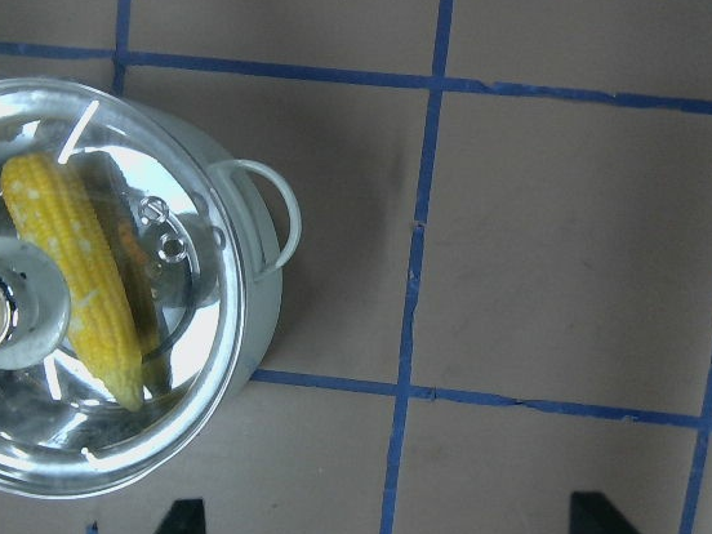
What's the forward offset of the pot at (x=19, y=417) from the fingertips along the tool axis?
0.230 m.
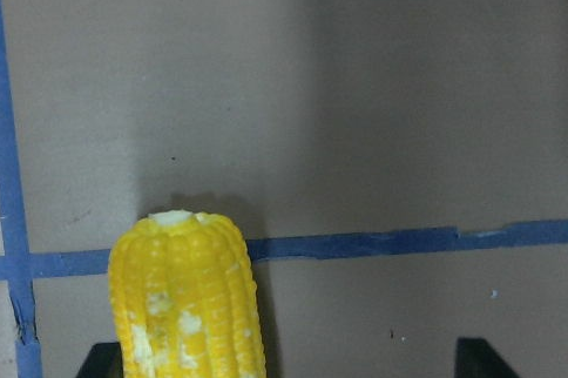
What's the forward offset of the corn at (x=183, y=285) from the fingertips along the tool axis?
0.014 m.
